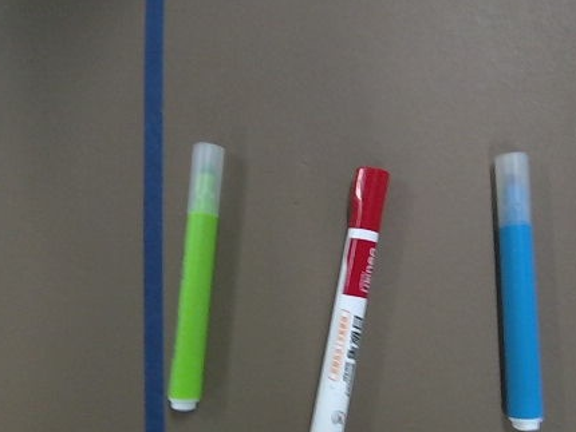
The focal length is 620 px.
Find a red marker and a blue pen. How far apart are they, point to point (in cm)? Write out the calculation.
Red marker: at (371, 179), depth ≈ 30.3 cm
Blue pen: at (520, 322), depth ≈ 29.3 cm
Offset in the image plane ≈ 9.8 cm
Depth offset = 30.3 - 29.3 = 1.0 cm
Straight-line distance = sqrt(offset in the image plane^2 + depth offset^2) = sqrt(9.8^2 + 1.0^2) = 9.9 cm
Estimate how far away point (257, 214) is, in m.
0.317
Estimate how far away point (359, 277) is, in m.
0.300
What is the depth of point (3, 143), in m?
0.328
